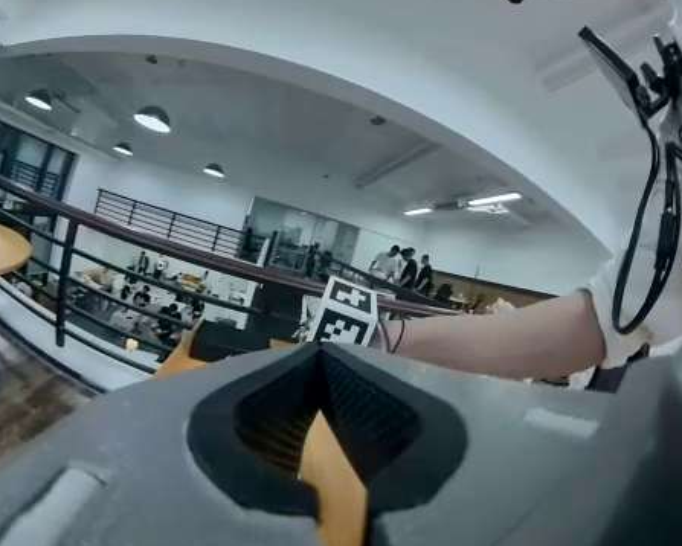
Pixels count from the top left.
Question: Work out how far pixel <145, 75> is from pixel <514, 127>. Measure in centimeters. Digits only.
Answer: 596.4

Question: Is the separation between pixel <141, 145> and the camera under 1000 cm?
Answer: yes

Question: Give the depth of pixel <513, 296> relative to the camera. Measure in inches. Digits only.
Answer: 176.4

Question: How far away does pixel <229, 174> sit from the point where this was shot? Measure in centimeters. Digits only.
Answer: 536.5

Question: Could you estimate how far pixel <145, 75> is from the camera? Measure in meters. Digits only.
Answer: 2.521

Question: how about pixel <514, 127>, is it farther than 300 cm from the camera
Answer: no

